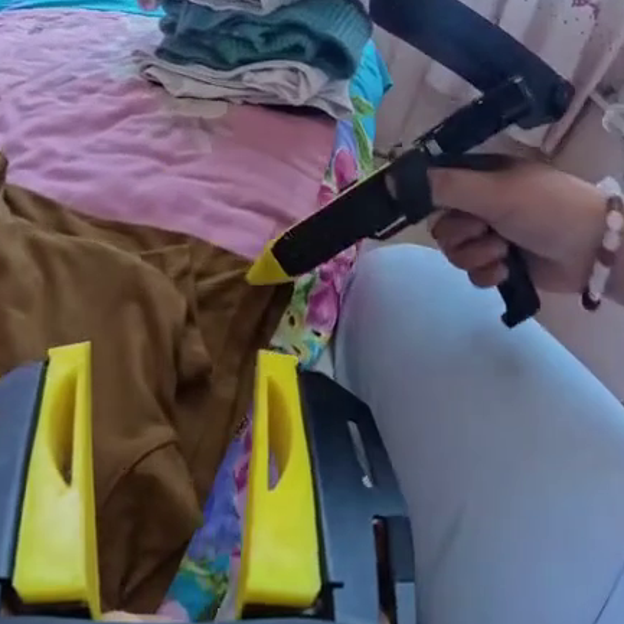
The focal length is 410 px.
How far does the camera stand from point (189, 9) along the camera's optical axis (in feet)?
1.52

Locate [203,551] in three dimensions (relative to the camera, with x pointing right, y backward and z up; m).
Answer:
(-0.056, -0.206, -0.141)

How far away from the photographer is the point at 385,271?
39.5 cm

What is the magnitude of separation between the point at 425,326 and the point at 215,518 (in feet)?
0.72

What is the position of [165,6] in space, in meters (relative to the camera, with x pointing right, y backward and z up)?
(-0.179, -0.485, 0.465)

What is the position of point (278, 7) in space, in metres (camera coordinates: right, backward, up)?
(-0.012, -0.440, 0.383)

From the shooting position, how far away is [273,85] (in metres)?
0.46

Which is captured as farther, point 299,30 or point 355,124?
point 355,124

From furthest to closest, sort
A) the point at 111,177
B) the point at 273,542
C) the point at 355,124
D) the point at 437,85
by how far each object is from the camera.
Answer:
the point at 437,85 → the point at 355,124 → the point at 111,177 → the point at 273,542

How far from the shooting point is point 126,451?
19.0cm

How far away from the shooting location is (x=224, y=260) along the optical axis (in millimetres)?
305

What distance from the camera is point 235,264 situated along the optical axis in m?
0.31

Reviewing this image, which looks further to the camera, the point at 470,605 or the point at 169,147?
the point at 169,147

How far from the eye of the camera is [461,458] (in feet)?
0.90

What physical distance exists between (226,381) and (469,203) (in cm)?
17.4

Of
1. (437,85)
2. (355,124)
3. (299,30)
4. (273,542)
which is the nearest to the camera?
(273,542)

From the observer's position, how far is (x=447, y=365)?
1.023ft

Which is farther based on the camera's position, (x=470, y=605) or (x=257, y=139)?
(x=257, y=139)

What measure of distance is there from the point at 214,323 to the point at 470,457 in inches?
7.93

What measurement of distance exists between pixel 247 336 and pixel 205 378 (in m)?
0.05

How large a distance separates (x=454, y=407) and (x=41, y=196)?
377 mm

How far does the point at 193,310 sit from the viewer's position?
0.859 feet

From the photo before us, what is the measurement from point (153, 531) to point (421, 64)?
1692mm
